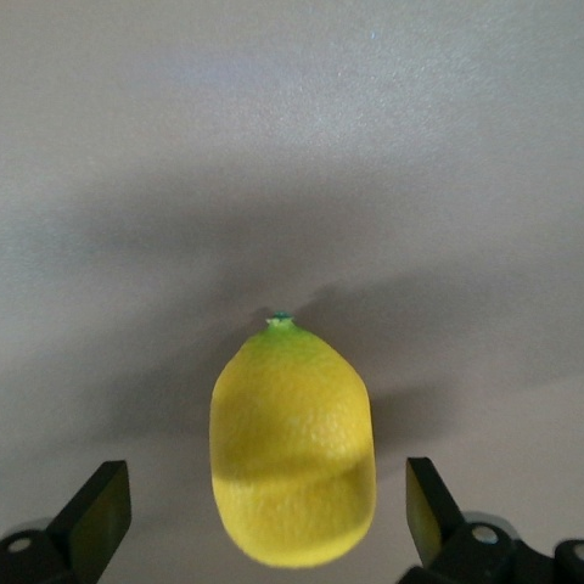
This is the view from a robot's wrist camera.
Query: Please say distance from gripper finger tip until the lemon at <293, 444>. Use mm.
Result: 27 millimetres.
